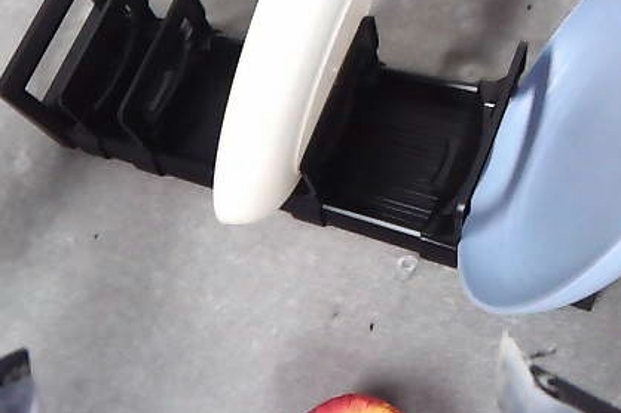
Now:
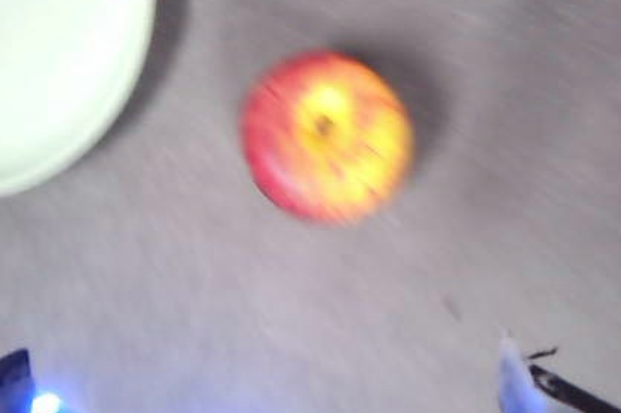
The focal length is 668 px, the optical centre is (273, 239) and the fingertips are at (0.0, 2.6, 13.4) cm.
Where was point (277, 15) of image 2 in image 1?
[321, 354]
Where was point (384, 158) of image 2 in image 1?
out of view
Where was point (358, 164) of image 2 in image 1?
out of view
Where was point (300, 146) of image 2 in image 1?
out of view
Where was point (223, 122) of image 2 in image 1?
out of view
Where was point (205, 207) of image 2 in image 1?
out of view
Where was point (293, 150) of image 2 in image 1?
out of view
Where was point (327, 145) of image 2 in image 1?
out of view
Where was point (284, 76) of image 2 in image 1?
[320, 412]
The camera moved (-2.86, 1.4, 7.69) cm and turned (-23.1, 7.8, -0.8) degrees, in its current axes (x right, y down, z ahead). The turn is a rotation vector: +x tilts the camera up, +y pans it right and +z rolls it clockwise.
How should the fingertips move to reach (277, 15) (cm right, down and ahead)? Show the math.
Match in image 1: (321, 354)
Lens distortion: small
With the camera's turn undone = (321, 354) rotated by (23.1, -7.8, 0.8) degrees = (229, 80)
Disparity in y = 80 − 15 = 65 px
Pixels from centre = 80 − 239 = -159 px
Depth = (focal length × move down − pixels from centre × move ahead) / disparity = (668 × 1.4 − (-159) × 7.69) / 65 = (935.2 − (-1222.71)) / 65 = 2157.91 / 65 = 33.2 cm
Right of the camera = (x − centre x) × depth / focal length = (277 − 273) × 33.2 / 668 = 0.2 cm
Down from the camera = (y − centre y) × depth / focal length = (15 − 239) × 33.2 / 668 = -11.1 cm
From the fingertips = (right, down, depth) − fingertips = (0.2, -11.1, 33.2) − (0.0, 2.6, 13.4) = (0.2, -13.7, 19.8) cm
Between the fingers? no
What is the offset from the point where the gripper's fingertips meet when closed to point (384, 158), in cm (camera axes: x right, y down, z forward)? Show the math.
Match in image 1: out of view, so can't triangulate
Depth by eye ≈ 26.4 cm
Right of the camera = (x − centre x) × depth / focal length = (384 − 273) × 26.4 / 668 = 4.4 cm
Down from the camera = (y − centre y) × depth / focal length = (158 − 239) × 26.4 / 668 = -3.2 cm
From the fingertips = (right, down, depth) − fingertips = (4.4, -3.2, 26.4) − (0.0, 2.6, 13.4) = (4.4, -5.8, 13.0) cm
Between the fingers? no
